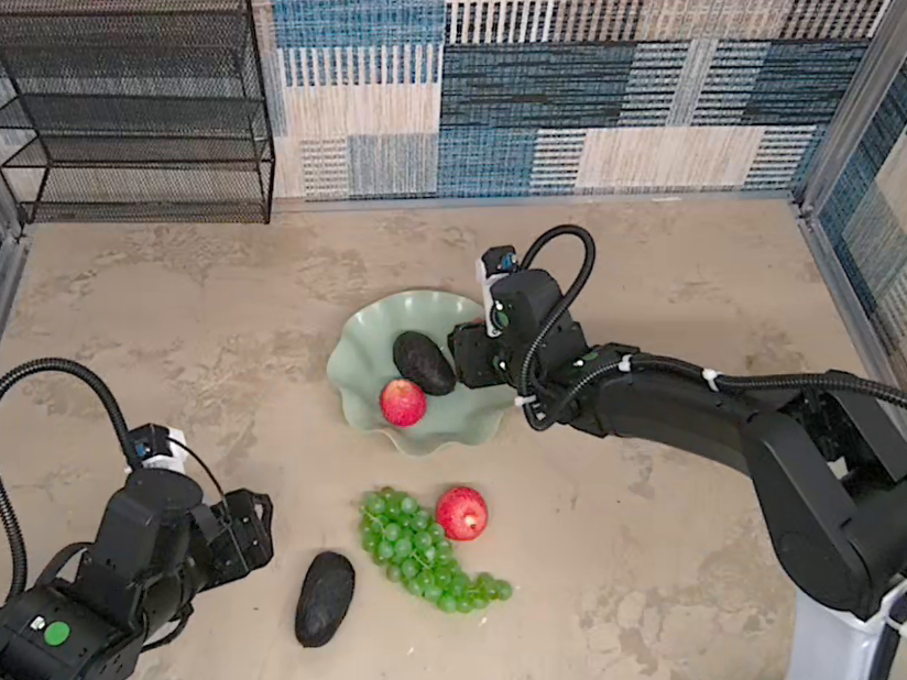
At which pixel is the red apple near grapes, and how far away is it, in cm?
(462, 513), 87.8 cm
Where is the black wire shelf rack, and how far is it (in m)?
(98, 99), 1.122 m
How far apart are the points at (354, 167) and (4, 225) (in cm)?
53.1
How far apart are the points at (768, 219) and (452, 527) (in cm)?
70.0
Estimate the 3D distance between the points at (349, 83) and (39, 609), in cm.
76.9
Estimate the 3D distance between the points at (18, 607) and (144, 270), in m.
0.673
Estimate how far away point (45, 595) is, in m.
0.560
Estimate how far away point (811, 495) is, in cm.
51.2
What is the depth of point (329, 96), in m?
1.139
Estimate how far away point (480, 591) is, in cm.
85.4
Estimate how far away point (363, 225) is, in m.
1.218
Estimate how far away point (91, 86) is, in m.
1.110
